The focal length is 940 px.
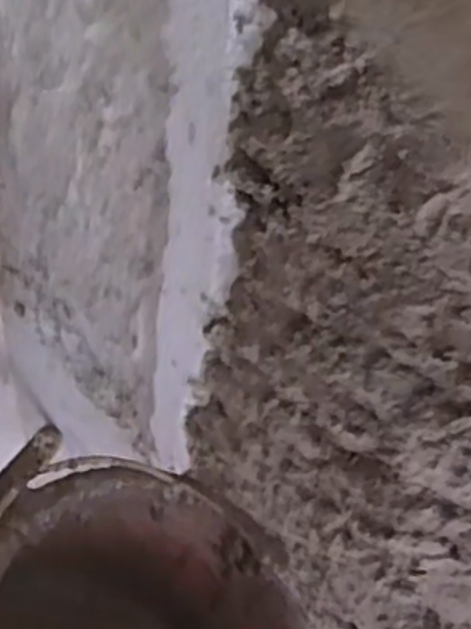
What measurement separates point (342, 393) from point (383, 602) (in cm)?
29.7

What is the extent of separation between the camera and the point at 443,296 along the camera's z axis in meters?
0.695

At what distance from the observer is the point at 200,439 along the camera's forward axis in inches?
48.51

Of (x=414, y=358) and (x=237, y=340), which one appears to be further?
(x=237, y=340)

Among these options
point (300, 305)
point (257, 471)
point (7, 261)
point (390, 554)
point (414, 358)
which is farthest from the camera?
point (7, 261)

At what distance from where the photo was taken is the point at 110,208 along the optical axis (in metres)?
1.135

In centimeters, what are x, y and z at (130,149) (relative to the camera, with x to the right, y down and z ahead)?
(-11.2, -17.2, 101.7)

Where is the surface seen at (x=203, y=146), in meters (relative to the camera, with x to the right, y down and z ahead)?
(-0.029, -0.147, 0.857)

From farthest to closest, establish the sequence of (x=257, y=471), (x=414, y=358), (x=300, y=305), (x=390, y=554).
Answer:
(x=257, y=471)
(x=390, y=554)
(x=300, y=305)
(x=414, y=358)

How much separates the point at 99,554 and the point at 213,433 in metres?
0.536

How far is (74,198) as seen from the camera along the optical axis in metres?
1.194

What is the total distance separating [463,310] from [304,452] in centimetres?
36.0

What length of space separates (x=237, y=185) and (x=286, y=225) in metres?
0.065

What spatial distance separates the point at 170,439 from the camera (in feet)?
4.335

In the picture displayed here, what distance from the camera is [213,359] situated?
3.533ft

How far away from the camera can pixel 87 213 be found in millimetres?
1192

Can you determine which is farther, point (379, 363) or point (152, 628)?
point (379, 363)

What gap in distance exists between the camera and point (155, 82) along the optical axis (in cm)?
89.0

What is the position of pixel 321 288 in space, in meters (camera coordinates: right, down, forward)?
(0.073, -0.021, 0.816)

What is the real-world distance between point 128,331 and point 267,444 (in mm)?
301

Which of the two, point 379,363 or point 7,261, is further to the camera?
point 7,261

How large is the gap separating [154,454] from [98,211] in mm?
426

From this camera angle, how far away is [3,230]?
1.507 m
